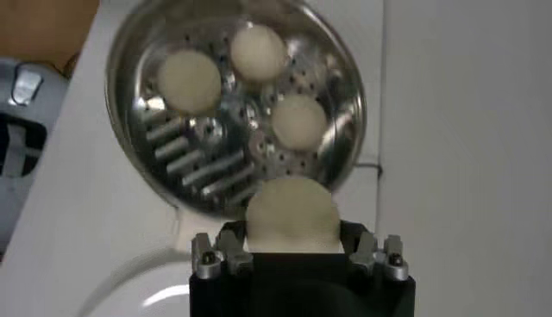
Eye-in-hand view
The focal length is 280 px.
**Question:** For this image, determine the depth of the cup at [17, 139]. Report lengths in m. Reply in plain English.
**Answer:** I don't see any cup in this image.

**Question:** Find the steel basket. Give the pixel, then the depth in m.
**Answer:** [235, 103], 0.380 m

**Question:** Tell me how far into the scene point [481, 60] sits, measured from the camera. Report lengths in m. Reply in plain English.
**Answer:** Looks like 0.431 m.

